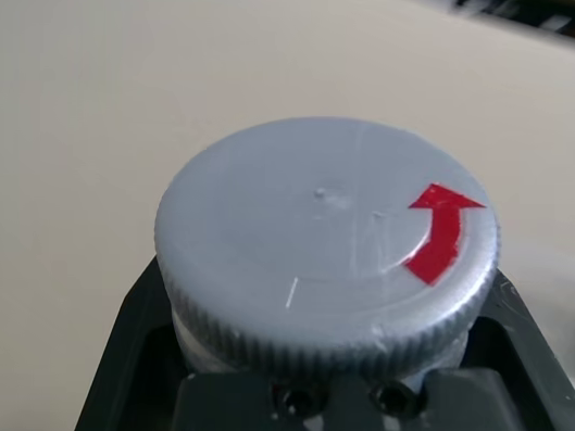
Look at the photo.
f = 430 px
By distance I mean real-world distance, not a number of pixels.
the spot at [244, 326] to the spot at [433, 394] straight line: 2.7 centimetres
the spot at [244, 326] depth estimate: 6.1 centimetres
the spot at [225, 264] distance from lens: 6.7 centimetres
